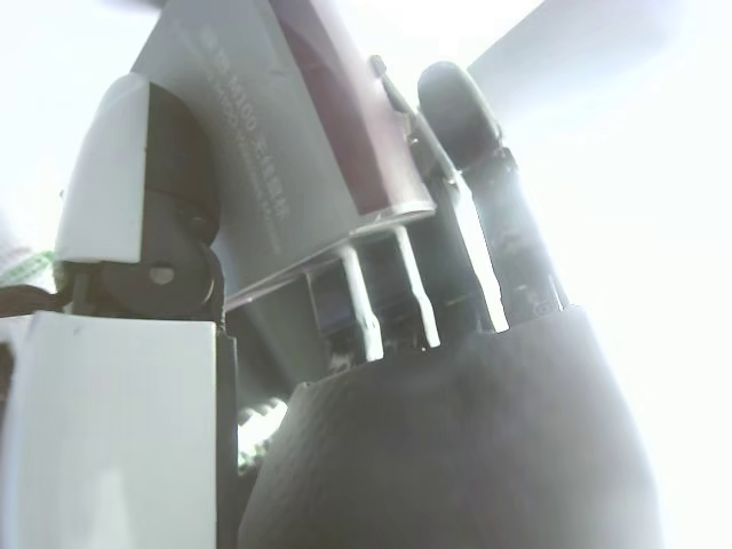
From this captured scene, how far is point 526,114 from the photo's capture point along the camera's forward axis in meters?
0.43

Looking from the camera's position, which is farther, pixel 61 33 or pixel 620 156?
pixel 620 156

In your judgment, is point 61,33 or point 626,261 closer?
point 61,33

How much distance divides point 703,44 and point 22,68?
484mm

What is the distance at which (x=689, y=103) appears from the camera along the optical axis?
0.35m

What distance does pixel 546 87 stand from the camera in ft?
1.34

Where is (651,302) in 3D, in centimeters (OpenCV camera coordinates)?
(30.5, 1.2, 44.1)

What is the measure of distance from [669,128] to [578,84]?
10.1 cm

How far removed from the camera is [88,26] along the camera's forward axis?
16.1 centimetres

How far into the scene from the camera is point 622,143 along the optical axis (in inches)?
15.78

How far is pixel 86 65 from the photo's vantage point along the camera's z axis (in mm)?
180

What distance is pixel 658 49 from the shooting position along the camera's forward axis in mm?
341

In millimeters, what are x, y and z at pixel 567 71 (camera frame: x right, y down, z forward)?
(183, -229, 389)

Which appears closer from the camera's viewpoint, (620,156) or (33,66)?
(33,66)

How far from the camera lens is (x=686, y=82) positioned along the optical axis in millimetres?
345

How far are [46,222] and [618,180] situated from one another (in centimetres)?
51.8

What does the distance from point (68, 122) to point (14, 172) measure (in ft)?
0.19

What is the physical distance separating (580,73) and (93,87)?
415mm

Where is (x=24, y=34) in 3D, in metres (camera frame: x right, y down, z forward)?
(-0.152, -0.106, 0.149)

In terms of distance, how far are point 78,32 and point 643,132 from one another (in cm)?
45.9

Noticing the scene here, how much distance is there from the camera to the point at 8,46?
15.0 centimetres
